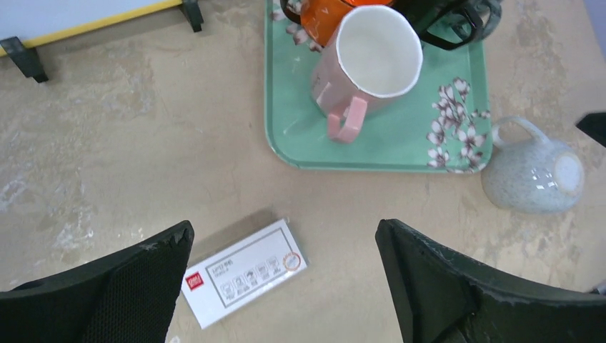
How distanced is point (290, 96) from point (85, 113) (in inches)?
8.07

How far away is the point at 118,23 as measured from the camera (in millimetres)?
309

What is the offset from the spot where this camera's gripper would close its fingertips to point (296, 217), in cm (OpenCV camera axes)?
(-0.4, 2.3, 19.2)

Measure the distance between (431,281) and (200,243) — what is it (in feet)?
0.843

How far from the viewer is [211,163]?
321mm

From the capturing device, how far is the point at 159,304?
4.44 inches

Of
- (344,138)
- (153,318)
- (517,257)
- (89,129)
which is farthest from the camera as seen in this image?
(517,257)

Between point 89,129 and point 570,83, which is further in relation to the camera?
point 570,83

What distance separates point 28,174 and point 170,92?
0.145 metres

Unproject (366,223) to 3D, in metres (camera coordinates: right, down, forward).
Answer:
(0.069, 0.058, 0.364)

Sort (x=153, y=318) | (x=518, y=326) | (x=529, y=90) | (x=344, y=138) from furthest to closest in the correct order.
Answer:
(x=529, y=90) > (x=344, y=138) > (x=153, y=318) > (x=518, y=326)

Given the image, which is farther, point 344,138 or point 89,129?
point 89,129

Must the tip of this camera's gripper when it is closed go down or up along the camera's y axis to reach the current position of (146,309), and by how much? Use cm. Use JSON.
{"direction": "down", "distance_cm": 2.1}

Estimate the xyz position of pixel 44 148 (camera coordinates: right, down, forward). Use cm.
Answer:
(-24.2, -2.4, 27.9)

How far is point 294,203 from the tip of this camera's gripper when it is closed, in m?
0.194

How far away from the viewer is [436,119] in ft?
1.332

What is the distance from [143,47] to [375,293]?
0.369 meters

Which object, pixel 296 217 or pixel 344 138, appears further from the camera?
pixel 296 217

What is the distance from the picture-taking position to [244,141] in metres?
0.333

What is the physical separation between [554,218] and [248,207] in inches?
17.80

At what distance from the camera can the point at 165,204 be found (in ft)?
0.995

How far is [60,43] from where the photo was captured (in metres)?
0.292

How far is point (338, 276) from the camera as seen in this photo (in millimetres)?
347

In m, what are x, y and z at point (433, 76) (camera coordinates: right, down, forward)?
(0.170, -0.132, 0.413)

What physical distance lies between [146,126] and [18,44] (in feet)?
0.364

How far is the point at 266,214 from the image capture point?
331 millimetres

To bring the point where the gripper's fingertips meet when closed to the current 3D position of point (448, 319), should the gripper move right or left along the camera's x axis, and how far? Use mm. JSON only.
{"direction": "right", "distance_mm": 49}
